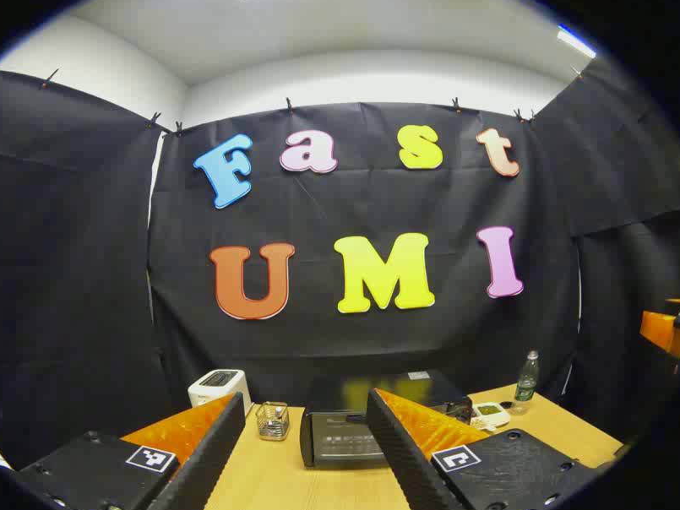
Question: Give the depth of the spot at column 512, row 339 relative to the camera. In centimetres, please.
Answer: 84.2 cm.

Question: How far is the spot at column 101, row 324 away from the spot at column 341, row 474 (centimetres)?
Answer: 88.8 cm.

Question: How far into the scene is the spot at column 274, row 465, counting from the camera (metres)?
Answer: 0.416 m.

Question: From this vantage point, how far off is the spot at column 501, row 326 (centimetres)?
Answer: 85.3 cm.

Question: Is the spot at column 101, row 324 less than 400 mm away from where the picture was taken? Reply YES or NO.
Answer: NO.

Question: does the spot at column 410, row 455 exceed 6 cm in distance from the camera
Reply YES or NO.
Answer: YES.

